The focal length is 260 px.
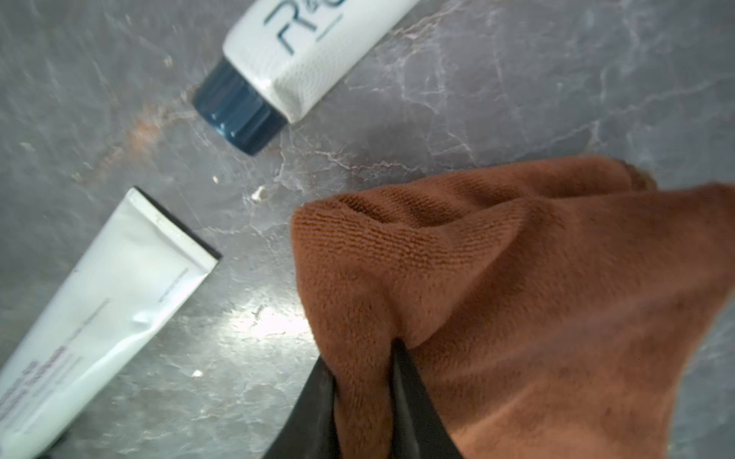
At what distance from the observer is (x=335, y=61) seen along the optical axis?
89 millimetres

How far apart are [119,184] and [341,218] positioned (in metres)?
0.111

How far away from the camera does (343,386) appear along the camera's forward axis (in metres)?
0.075

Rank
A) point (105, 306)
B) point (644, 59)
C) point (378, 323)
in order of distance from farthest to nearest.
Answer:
point (105, 306) > point (644, 59) > point (378, 323)

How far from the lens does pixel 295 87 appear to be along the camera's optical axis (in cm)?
8.7

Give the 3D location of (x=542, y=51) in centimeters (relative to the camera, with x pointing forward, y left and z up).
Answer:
(10.6, -7.5, 6.6)

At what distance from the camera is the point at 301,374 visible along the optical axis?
0.133m

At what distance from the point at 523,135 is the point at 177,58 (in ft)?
0.496

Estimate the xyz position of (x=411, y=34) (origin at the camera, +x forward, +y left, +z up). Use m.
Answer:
(0.106, -0.020, 0.073)

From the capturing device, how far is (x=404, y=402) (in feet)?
0.203

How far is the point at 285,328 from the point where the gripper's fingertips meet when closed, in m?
0.052

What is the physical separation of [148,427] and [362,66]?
204mm

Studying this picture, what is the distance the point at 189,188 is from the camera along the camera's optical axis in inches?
4.65

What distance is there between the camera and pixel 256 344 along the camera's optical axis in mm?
130

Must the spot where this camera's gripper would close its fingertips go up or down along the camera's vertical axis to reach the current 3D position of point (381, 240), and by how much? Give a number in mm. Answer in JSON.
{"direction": "up", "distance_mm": 46}

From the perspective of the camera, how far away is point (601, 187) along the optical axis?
0.110 metres

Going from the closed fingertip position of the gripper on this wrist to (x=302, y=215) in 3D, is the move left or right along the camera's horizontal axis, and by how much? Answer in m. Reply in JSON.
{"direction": "left", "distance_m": 0.020}

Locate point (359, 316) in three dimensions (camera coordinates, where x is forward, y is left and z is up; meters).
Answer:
(0.079, 0.001, -0.026)

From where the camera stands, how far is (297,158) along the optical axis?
115 millimetres

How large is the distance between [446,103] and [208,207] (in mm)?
115

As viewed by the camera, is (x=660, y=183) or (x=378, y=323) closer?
(x=378, y=323)

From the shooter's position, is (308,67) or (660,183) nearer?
(308,67)

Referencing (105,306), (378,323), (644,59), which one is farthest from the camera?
(105,306)

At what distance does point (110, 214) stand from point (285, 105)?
0.103 m

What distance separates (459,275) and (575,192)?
0.224 ft

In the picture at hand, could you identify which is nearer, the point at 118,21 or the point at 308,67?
the point at 308,67

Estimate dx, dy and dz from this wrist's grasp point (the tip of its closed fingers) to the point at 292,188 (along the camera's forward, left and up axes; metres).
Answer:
(0.022, 0.032, 0.066)
